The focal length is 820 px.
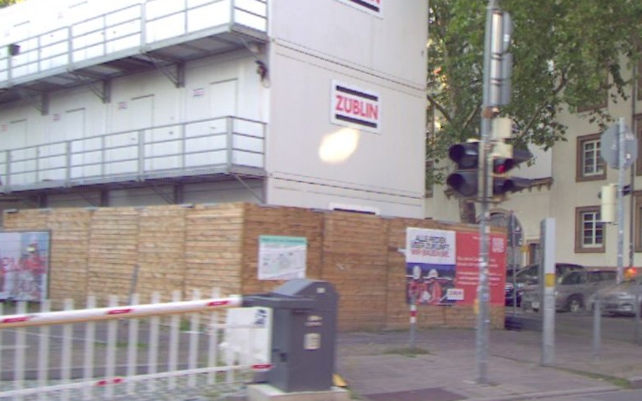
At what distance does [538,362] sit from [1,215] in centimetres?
1579

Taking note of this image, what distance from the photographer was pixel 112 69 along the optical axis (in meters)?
21.9

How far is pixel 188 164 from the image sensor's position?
58.5 feet

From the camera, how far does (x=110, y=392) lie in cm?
922

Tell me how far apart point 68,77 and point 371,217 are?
10.0 meters

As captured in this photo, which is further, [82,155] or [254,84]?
[82,155]

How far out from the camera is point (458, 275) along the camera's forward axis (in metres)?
20.1

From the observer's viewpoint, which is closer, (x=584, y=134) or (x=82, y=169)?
(x=82, y=169)

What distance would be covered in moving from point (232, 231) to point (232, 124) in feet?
11.2

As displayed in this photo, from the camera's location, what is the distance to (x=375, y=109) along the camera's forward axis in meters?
21.0

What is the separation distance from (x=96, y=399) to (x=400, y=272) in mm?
11129

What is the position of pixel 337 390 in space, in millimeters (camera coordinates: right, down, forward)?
(184, 2088, 9262)

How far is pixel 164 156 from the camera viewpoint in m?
20.1

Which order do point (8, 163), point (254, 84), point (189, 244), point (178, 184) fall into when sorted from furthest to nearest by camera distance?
point (8, 163)
point (178, 184)
point (254, 84)
point (189, 244)

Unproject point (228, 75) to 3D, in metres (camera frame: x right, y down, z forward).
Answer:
(-2.10, -2.68, 18.82)

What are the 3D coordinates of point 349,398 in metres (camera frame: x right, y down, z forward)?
(0.34, 2.25, 9.63)

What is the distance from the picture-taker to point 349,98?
20.2 metres

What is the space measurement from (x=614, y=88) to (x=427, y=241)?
2072cm

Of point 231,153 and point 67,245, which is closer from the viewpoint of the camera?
point 231,153

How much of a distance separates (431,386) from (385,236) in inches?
330

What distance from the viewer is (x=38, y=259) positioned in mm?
21295

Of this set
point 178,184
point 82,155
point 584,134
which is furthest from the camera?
point 584,134

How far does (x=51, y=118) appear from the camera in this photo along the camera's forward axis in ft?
77.3
